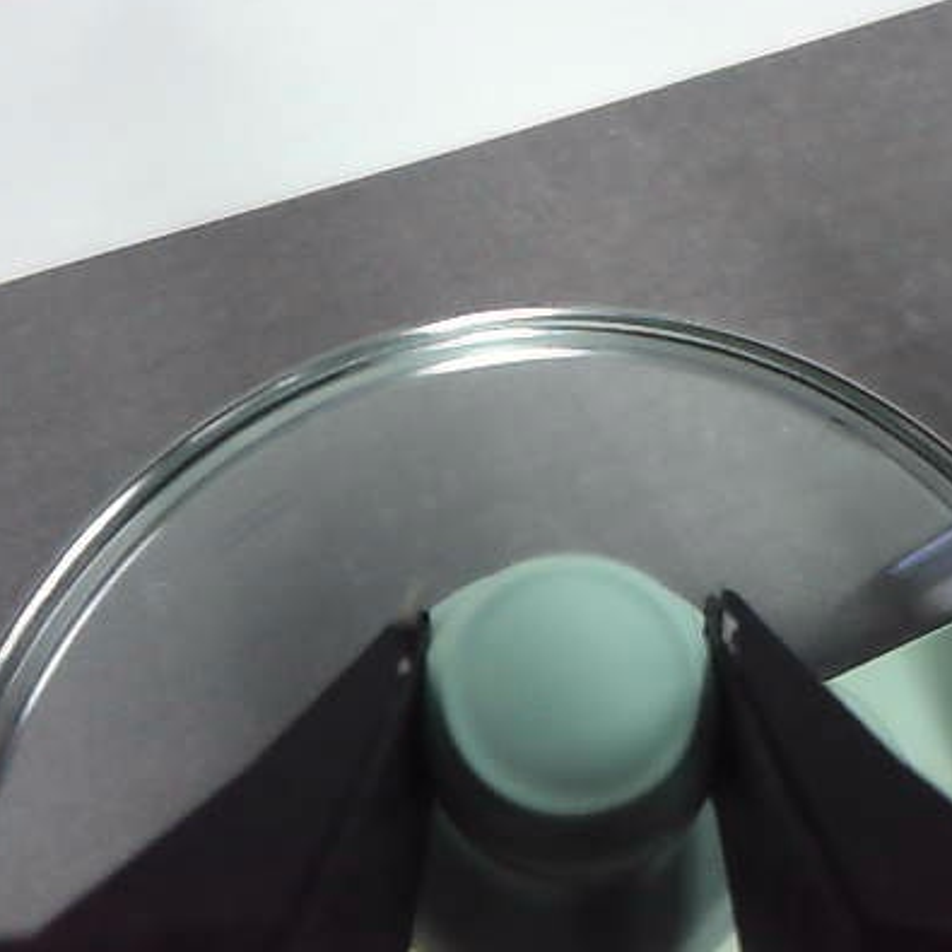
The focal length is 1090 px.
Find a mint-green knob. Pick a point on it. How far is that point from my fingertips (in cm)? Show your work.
Where the fingertips would meet: pixel (578, 637), depth ≈ 12.3 cm
Mint-green knob: pixel (565, 661), depth ≈ 10.8 cm
Forward = object depth − fingertip depth = 10.8 − 12.3 = -1.5 cm
Right of the fingertips ≈ -0.1 cm
Down from the fingertips ≈ -0.1 cm
Total distance = √(forward² + right² + down²) = √((-1.5)² + (-0.1)² + (-0.1)²) = 1.5 cm
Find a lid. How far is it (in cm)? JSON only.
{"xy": [442, 456], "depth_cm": 17.6}
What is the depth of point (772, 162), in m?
0.63
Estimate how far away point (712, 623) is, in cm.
11.2
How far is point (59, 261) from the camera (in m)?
0.56
